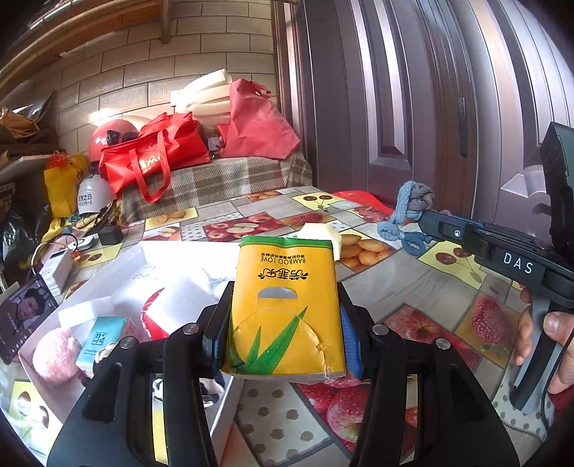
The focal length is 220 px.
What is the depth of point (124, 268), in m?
0.305
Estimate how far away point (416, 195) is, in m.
0.144
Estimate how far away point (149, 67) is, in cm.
70.3
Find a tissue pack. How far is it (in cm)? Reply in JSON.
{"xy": [285, 301], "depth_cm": 9.3}
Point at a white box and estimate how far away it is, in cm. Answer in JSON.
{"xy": [119, 265], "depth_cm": 29.3}
